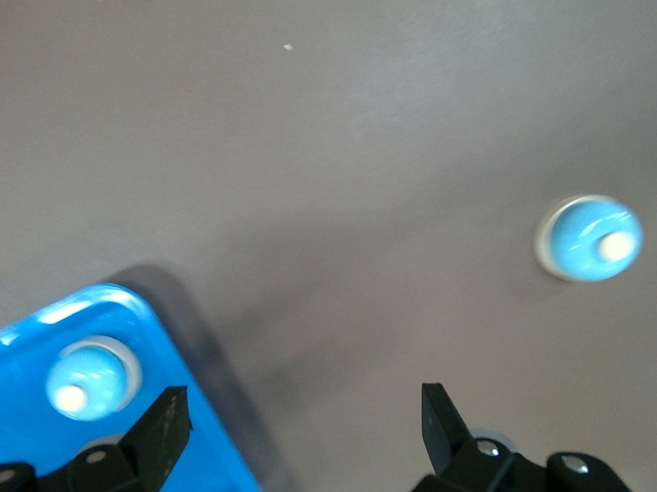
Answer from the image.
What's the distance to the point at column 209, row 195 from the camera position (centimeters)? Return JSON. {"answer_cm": 30.3}
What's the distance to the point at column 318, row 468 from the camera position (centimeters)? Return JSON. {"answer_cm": 34.6}
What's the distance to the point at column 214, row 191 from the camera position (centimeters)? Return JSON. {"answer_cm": 30.2}
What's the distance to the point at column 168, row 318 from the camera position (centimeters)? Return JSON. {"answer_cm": 32.2}
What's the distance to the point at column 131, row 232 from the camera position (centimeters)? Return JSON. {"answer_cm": 30.9}
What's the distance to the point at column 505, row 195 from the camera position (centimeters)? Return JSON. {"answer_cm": 29.9}
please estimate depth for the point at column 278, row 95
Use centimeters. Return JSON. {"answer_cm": 28.9}
